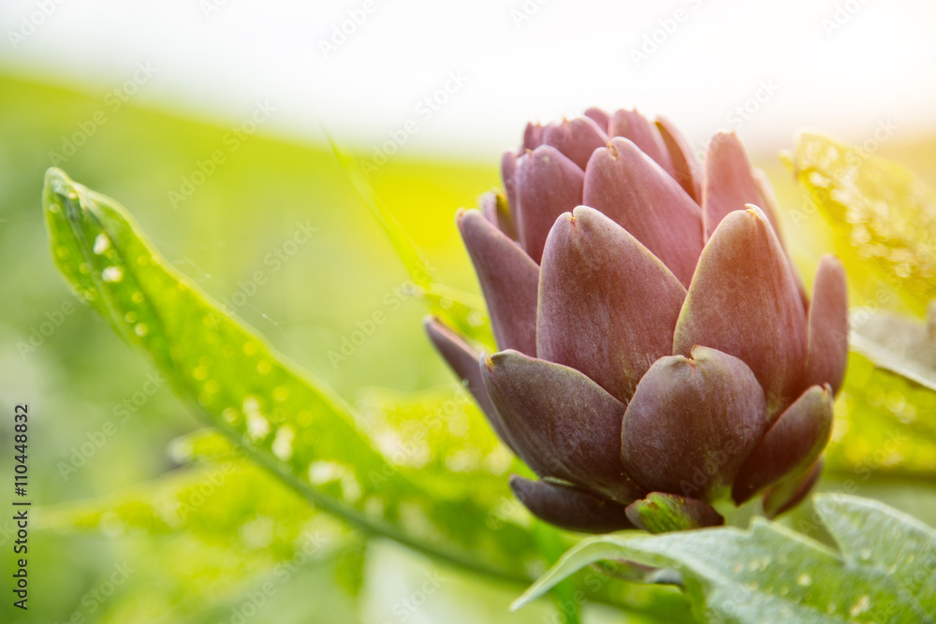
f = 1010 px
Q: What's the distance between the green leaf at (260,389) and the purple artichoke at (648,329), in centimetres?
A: It's about 11.8 centimetres.
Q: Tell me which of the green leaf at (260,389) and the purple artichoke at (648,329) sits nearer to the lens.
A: The purple artichoke.
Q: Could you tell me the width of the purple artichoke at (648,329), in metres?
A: Just about 0.088 metres.
